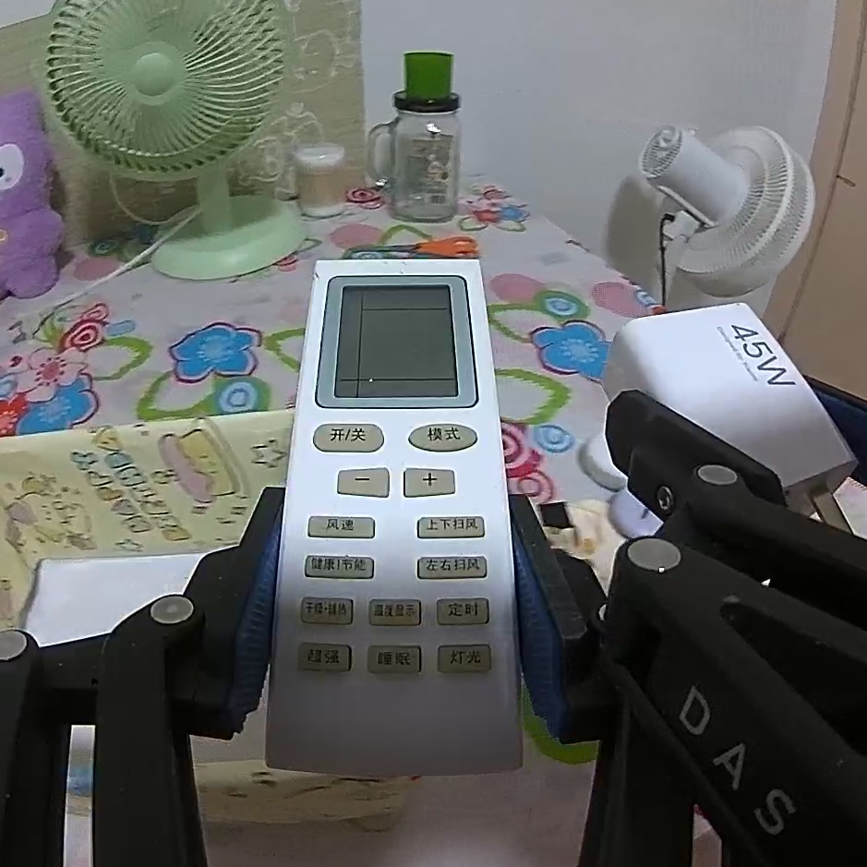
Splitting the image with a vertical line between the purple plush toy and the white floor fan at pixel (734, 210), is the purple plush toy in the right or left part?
Left.
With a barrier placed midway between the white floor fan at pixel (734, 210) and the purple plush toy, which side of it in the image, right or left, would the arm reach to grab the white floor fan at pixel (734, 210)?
Right.
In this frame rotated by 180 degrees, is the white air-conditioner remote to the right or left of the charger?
Right.
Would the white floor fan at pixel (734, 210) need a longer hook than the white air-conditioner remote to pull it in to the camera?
Yes.
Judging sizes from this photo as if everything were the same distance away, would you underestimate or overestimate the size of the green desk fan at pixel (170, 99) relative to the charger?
Underestimate.
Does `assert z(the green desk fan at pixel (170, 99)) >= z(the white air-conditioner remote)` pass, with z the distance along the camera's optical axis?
Yes.
